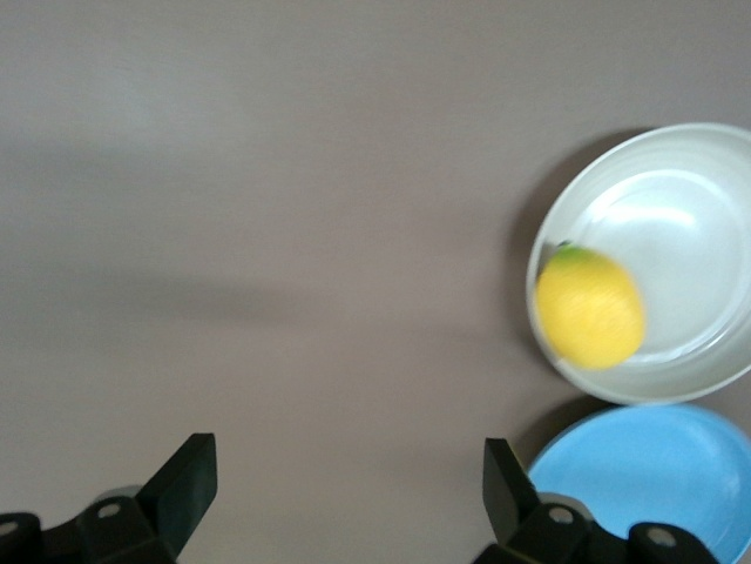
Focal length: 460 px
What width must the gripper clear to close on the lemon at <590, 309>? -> 77 millimeters
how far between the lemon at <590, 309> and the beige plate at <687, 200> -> 116 millimeters
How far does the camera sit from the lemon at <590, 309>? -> 280 millimeters
